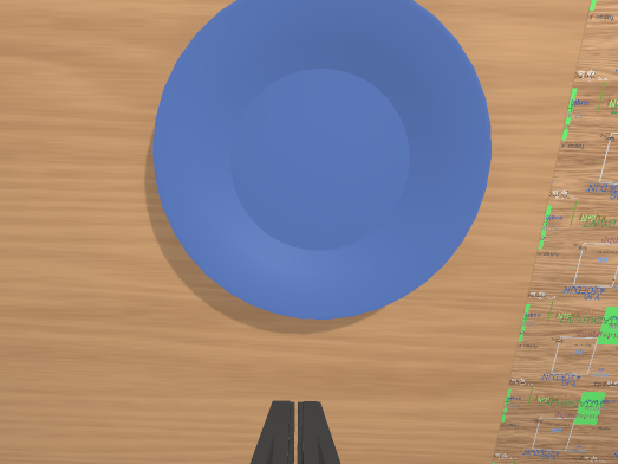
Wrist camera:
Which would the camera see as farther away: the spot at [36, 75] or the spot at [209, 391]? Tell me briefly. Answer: That would be the spot at [209, 391].
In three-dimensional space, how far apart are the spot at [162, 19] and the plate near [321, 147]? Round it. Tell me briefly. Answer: 5 inches or so.
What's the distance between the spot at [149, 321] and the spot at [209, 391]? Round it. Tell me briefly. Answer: It comes to 3 inches.
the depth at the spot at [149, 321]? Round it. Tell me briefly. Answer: The depth is 12 inches.
